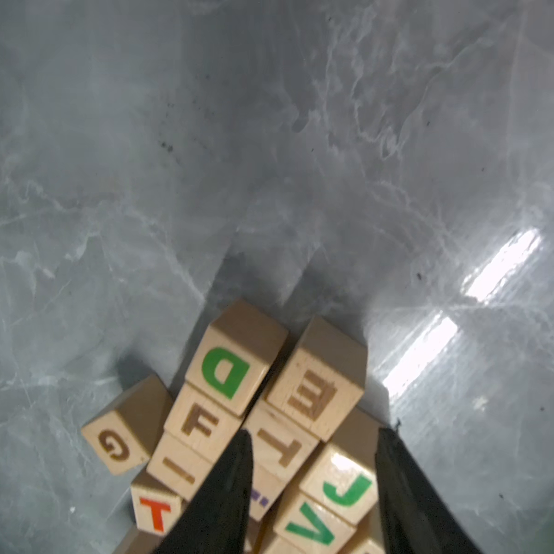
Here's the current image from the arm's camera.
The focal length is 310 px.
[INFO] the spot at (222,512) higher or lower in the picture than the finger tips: lower
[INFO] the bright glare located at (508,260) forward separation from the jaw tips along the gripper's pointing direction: 5 centimeters
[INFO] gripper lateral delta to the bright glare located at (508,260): 8 centimeters to the right
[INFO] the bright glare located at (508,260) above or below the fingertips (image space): above
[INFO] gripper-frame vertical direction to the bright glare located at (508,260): up
